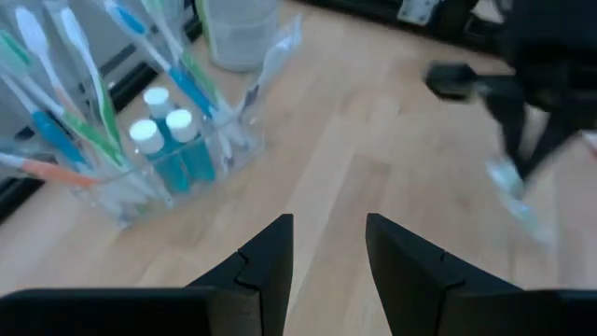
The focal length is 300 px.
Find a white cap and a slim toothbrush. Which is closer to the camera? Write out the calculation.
White cap: pixel (144, 132), depth: about 25.2 cm
Slim toothbrush: pixel (30, 27), depth: about 20.4 cm
Depths: 20.4 < 25.2
Closer: slim toothbrush
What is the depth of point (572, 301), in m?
0.03
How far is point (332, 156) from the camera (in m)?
0.36
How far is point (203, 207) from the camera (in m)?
0.32
